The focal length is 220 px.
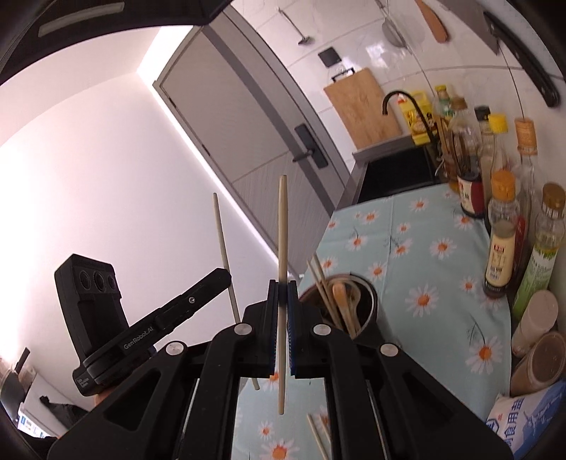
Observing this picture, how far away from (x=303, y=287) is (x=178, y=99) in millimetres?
1545

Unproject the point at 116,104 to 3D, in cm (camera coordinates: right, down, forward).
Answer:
(-120.1, -95.3, 102.3)

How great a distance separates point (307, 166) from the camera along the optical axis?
1238mm

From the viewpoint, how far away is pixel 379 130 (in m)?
0.871

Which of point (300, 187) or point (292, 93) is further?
point (300, 187)

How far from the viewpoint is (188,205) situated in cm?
144.2

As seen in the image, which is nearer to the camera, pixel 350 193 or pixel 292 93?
pixel 350 193

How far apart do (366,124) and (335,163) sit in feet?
0.998

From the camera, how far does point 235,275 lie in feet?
5.392

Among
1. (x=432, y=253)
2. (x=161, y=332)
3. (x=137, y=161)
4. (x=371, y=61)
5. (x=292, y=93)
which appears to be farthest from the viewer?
(x=137, y=161)

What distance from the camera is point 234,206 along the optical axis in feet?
5.647

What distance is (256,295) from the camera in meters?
1.764

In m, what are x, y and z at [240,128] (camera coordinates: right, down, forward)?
(-0.252, -0.678, 1.245)

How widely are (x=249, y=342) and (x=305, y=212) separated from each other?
1.428 meters

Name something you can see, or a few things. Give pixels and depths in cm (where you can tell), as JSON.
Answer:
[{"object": "cup", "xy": [368, 304]}, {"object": "black tap", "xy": [420, 113], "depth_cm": 62.3}, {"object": "salt bag", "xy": [527, 421]}, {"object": "daisy tablecloth", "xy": [435, 268], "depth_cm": 33.1}]

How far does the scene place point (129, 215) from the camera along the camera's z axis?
3.685 feet

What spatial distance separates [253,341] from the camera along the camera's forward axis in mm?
74

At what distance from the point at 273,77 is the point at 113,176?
3.714 ft
